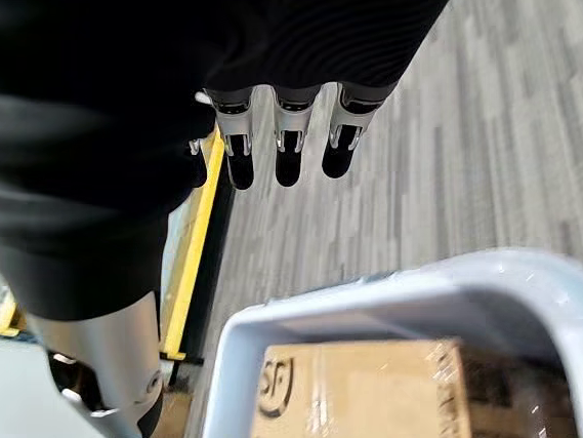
Operator: Can you estimate how far point (512,335) is from point (272,248) (mm)?
Robot: 1081 millimetres.
Operator: Any idea how far point (488,48) is from point (387,77) (mm)?
Robot: 816 millimetres.
Operator: How far does the camera sit from point (483,62) (mm)?
Robot: 731 millimetres.
Operator: Depth estimate for point (468,272), please. Report lengths in mm.
Robot: 167 millimetres.
Operator: Find the depth of point (387,77). Report lengths in mm.
Robot: 89 millimetres.
Operator: Give me the depth of point (488,48). Report lengths in mm.
Robot: 728 millimetres.
Operator: Distance of point (468,272) relative to point (325,244) (mm)?
Robot: 815 millimetres.
